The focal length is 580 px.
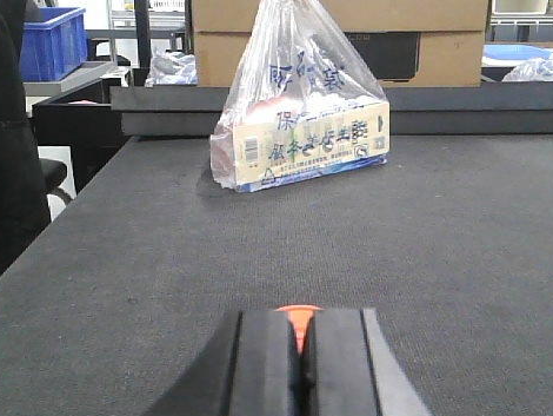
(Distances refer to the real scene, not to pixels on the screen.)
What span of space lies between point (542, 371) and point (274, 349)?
327 mm

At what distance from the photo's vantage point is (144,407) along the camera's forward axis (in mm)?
348

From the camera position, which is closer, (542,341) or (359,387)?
(359,387)

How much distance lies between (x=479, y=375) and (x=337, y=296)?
126 millimetres

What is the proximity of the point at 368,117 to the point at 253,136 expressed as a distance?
0.168m

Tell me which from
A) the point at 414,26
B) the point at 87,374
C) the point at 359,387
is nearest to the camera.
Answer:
the point at 359,387

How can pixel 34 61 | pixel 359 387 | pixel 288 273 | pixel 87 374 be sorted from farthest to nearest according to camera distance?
pixel 34 61, pixel 288 273, pixel 87 374, pixel 359 387

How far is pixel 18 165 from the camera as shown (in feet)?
3.264

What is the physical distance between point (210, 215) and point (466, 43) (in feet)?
1.772

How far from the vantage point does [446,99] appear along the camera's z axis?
894 mm

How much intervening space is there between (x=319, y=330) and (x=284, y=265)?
0.408 meters

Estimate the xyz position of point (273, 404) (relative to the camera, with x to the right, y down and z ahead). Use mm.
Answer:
(0, 27, 82)

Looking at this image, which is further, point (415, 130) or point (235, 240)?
point (415, 130)

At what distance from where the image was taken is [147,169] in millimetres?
776

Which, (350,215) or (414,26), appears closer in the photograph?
(350,215)

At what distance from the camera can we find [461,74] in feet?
3.029

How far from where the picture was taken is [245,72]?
67.6cm

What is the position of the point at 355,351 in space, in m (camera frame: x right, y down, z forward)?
(0.013, 0.023, 0.094)

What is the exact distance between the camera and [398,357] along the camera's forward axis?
381 mm

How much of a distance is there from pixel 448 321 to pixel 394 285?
0.060 meters

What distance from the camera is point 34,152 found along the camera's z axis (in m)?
1.040

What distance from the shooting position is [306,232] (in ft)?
1.875

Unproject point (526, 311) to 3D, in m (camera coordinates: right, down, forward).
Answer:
(0.184, 0.076, 0.430)
